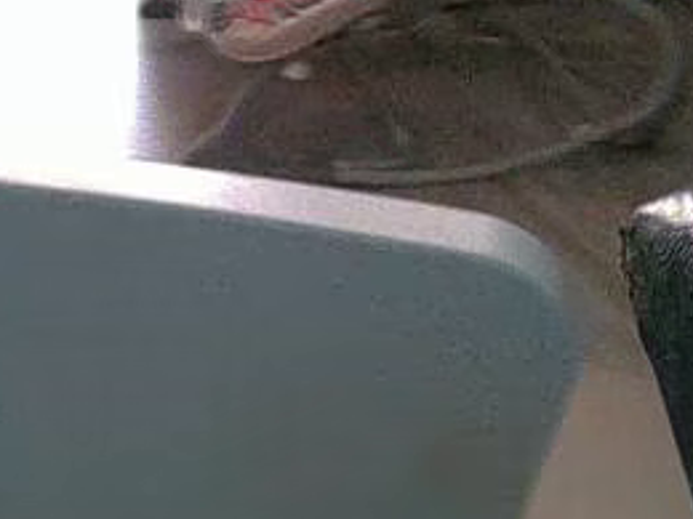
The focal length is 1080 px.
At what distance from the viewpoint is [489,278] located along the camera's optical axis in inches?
11.87

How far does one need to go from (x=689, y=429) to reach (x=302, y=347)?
0.224m

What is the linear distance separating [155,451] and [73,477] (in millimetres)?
34

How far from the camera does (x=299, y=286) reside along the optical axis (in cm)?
30.8

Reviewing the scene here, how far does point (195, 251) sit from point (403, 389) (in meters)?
0.072

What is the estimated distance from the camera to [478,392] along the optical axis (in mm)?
318

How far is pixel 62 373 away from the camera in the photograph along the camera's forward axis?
0.335m

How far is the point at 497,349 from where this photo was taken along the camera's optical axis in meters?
0.311

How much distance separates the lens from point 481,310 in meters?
0.306

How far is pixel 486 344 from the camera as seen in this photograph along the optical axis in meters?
0.310

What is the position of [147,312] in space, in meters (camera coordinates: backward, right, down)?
(-0.319, -0.059, 0.016)

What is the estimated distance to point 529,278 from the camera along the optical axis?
30.1 centimetres

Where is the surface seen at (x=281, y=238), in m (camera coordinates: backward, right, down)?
(-0.303, -0.019, -0.006)

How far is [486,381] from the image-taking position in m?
0.316

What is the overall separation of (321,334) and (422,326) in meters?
0.029

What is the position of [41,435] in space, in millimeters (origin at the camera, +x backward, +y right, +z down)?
(-350, -100, 58)

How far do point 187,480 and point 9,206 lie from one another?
0.107 m
